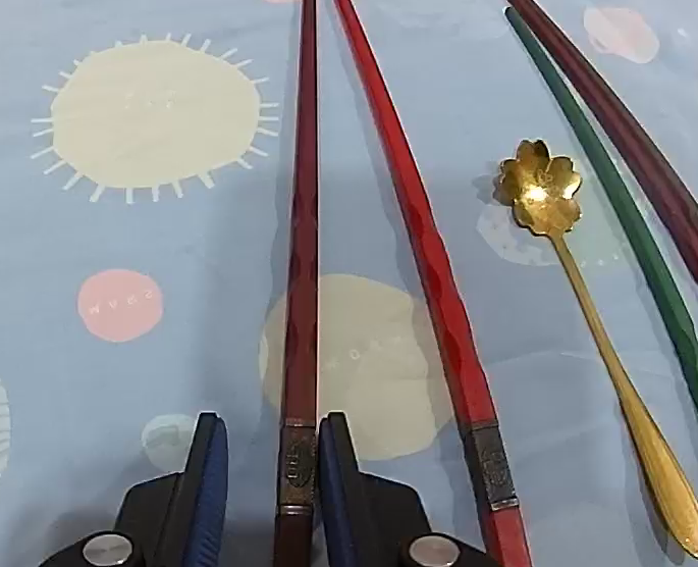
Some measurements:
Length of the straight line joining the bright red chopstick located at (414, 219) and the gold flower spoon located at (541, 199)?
In the real scene, the bright red chopstick located at (414, 219) and the gold flower spoon located at (541, 199) are separated by 0.038 meters, point to point.
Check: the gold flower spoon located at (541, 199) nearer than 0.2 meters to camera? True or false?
True
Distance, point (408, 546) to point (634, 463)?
Measured in 3D, the distance from point (408, 546) to point (634, 463) is 0.087 meters.
